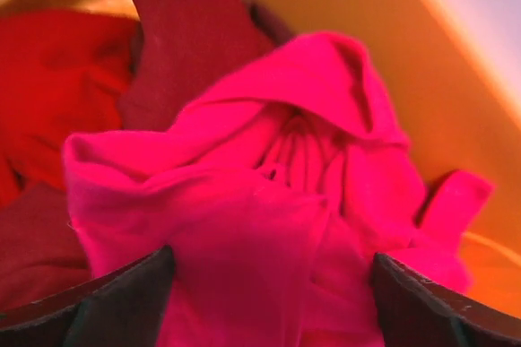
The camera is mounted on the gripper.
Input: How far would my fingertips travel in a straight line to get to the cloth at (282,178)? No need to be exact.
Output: Estimated at 3 centimetres.
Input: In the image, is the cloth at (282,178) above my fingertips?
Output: Yes.
